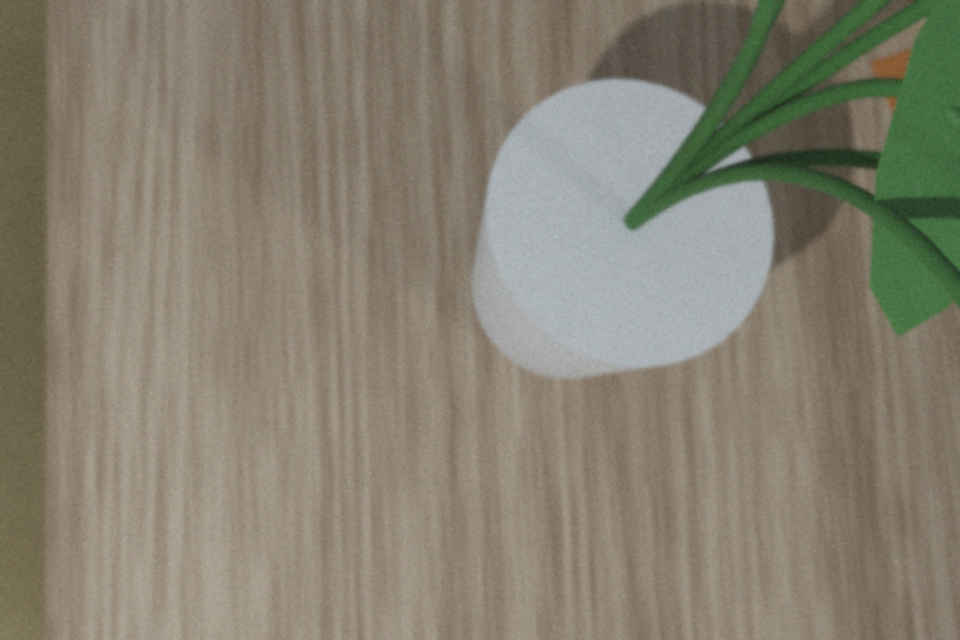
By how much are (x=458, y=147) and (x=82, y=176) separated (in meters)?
0.114

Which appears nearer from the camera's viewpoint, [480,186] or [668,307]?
[668,307]

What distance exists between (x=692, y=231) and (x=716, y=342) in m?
0.031

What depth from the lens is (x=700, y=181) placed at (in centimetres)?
46.5

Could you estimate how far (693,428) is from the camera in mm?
592

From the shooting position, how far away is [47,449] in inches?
21.61

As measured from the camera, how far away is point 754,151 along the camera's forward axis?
24.35 inches

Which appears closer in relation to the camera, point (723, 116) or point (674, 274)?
point (723, 116)

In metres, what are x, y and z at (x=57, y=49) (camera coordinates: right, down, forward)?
(-0.125, -0.080, 0.576)

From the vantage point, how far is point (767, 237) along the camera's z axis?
1.744ft

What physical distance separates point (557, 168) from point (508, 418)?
91mm

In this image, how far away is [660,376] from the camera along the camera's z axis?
0.593m

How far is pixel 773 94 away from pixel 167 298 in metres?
0.212

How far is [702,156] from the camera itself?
468 millimetres

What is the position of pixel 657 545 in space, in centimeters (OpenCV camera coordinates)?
(5.3, 6.7, 58.0)

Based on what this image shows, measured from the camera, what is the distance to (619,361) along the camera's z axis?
51.4 centimetres

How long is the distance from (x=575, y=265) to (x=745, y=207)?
0.052m

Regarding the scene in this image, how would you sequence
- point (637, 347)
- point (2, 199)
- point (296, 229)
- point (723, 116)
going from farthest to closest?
point (2, 199), point (296, 229), point (637, 347), point (723, 116)

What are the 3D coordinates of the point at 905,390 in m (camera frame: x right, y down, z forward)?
(0.134, 0.022, 0.610)

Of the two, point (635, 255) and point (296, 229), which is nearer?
point (635, 255)

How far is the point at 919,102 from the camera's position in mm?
372

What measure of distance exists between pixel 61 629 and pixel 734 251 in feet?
0.697

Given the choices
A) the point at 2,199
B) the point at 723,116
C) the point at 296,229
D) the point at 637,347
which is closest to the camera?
the point at 723,116
